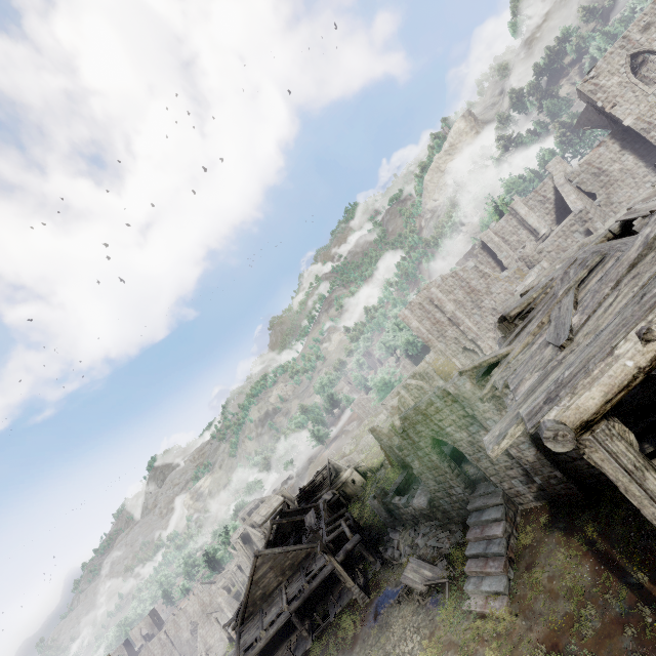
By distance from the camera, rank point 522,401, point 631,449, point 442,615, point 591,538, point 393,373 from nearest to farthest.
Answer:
point 631,449, point 522,401, point 591,538, point 442,615, point 393,373

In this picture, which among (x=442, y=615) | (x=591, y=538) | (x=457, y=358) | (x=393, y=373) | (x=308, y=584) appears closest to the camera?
(x=591, y=538)

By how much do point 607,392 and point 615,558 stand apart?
46.6 feet

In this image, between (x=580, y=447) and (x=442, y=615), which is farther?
(x=442, y=615)

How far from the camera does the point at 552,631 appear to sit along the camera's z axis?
40.1 ft

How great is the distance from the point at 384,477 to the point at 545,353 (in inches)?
1486

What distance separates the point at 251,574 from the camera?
26.3 metres

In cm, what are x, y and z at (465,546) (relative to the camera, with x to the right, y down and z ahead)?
(787, 1250, 1873)

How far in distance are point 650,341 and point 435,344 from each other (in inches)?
1491

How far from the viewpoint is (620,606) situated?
35.7 ft

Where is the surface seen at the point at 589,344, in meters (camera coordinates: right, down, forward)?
(3.12, 0.20, 3.91)

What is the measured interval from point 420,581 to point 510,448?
9.82 meters

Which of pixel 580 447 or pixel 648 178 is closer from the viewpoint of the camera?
pixel 580 447

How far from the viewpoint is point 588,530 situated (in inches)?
536

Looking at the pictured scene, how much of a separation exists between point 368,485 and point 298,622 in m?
24.1

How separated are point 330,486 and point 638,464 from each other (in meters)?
53.2

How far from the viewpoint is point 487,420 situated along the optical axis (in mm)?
15945

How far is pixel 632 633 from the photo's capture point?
1023cm

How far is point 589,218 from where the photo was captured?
2606cm

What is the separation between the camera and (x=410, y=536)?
2353 centimetres

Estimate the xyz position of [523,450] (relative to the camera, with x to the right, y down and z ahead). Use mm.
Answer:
(9167, 5750, 15398)

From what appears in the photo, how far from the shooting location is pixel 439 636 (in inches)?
598

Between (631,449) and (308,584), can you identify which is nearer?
(631,449)
